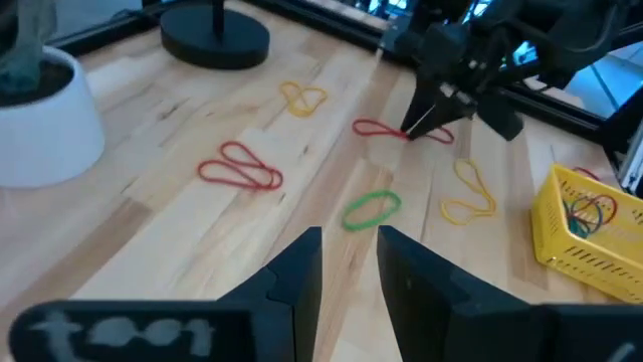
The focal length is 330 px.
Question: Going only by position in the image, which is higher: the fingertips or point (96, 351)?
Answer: the fingertips

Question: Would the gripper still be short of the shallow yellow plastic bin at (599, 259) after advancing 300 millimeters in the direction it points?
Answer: no

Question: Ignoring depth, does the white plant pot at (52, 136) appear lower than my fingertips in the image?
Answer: no

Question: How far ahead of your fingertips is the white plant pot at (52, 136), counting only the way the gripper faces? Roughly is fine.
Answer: 0.14 meters

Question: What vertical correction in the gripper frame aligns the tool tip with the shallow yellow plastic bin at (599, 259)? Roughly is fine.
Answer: down 0.11 meters

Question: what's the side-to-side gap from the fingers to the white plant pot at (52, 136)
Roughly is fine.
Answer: left 0.22 meters

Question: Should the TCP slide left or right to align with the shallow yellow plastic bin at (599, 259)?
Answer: right

